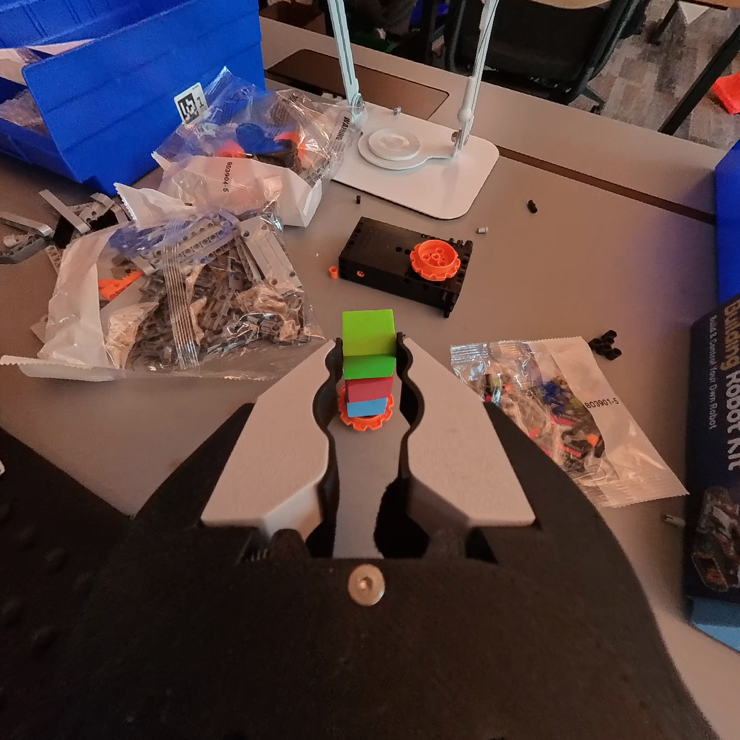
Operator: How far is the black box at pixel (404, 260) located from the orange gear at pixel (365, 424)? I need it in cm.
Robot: 14.3 centimeters.
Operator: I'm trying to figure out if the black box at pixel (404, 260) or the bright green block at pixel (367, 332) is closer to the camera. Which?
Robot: The bright green block.
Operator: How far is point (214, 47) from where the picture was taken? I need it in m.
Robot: 0.332 meters.
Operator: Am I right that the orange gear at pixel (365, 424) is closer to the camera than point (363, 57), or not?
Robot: Yes.
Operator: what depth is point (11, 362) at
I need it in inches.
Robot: 7.1 inches.
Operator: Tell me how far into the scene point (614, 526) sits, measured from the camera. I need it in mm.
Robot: 198 millimeters.
